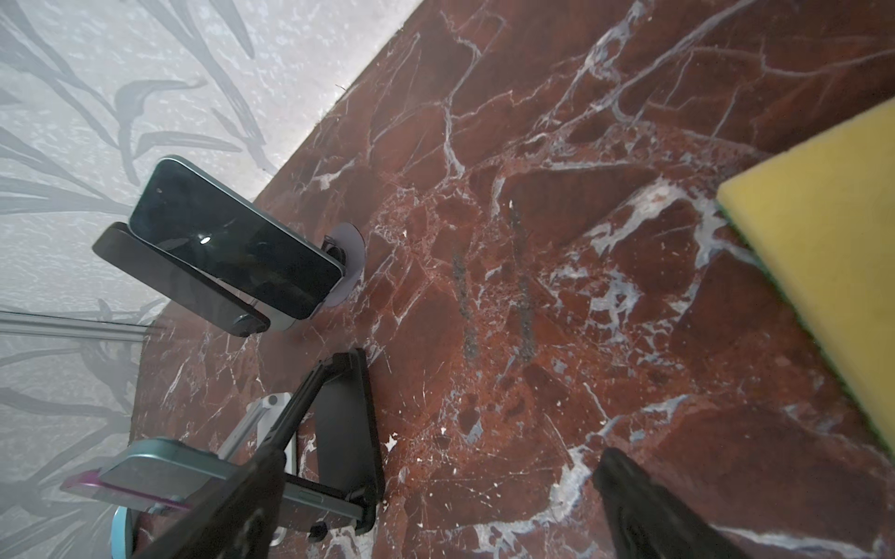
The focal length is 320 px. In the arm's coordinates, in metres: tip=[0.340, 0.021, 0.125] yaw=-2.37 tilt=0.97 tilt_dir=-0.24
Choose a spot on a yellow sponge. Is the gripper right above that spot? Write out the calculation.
Yellow sponge: pixel (809, 206)
Going straight down, the gripper lands at: (555, 425)
Error right in the image ≈ 0.116 m
Error up in the image ≈ 0.084 m
Image right, in the arm's axes = (cos(yaw), sin(yaw)) = (cos(-2.37), sin(-2.37)) = (-0.717, -0.697)
Image up, in the arm's axes = (-sin(yaw), cos(yaw)) = (0.697, -0.717)
Move = error right * image right + error up * image up = 0.116 * (-0.717, -0.697) + 0.084 * (0.697, -0.717) = (-0.025, -0.141) m
Goal = tip + move = (0.340, 0.021) + (-0.025, -0.141) = (0.315, -0.120) m
Length of the move = sqrt((-0.025)^2 + (-0.141)^2) = 0.143 m
Lined up (within 0.02 m)? 0.143 >= 0.02, so no
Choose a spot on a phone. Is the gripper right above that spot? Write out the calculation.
Phone: pixel (191, 216)
Going straight down, the gripper lands at: (555, 425)
Error right in the image ≈ -0.206 m
Error up in the image ≈ 0.134 m
Image right, in the arm's axes = (cos(yaw), sin(yaw)) = (cos(-2.37), sin(-2.37)) = (-0.717, -0.697)
Image up, in the arm's axes = (-sin(yaw), cos(yaw)) = (0.697, -0.717)
Move = error right * image right + error up * image up = -0.206 * (-0.717, -0.697) + 0.134 * (0.697, -0.717) = (0.241, 0.048) m
Goal = tip + move = (0.340, 0.021) + (0.241, 0.048) = (0.581, 0.069) m
Length of the move = sqrt(0.241^2 + 0.048^2) = 0.246 m
Lined up (within 0.02 m)? 0.246 >= 0.02, so no
